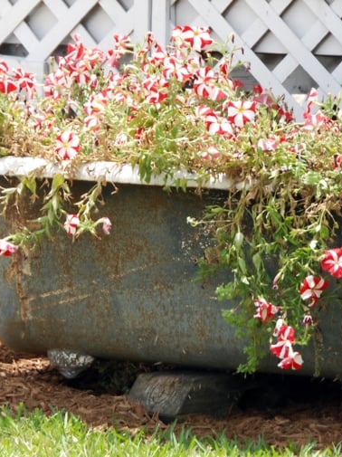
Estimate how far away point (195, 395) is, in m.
5.937
